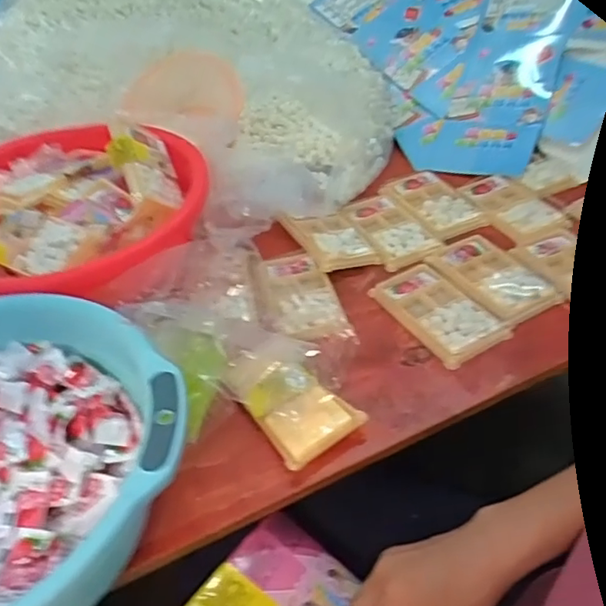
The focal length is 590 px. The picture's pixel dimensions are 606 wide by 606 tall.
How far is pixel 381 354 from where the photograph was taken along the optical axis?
59.6 cm

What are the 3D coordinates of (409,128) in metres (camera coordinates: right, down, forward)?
(0.157, -0.257, 0.874)

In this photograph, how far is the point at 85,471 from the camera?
1.494 feet

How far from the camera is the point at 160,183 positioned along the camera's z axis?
25.62 inches

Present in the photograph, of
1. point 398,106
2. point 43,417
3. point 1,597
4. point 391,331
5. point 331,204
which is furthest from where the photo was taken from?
point 398,106

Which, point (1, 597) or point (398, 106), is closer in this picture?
point (1, 597)

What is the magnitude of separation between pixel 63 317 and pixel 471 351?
377mm

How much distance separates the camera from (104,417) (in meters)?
0.482

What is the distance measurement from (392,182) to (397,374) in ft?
1.024

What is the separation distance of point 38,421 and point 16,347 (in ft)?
0.275

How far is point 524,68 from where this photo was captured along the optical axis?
0.847 metres

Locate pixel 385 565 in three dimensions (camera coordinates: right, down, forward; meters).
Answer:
(0.055, 0.175, 0.394)

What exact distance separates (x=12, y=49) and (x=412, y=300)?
25.66 inches

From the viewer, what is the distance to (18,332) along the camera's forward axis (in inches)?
20.81

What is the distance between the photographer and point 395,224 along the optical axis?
73.0cm

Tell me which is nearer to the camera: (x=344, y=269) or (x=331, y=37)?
(x=344, y=269)

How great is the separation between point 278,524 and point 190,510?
80mm

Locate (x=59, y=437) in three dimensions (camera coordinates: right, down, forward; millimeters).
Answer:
(-194, 108, 473)

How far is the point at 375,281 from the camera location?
672 millimetres

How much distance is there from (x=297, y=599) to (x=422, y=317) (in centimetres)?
28.7

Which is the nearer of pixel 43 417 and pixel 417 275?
pixel 43 417

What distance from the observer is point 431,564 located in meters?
0.383

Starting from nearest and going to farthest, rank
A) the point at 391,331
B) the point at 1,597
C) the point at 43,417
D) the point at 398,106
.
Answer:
the point at 1,597
the point at 43,417
the point at 391,331
the point at 398,106
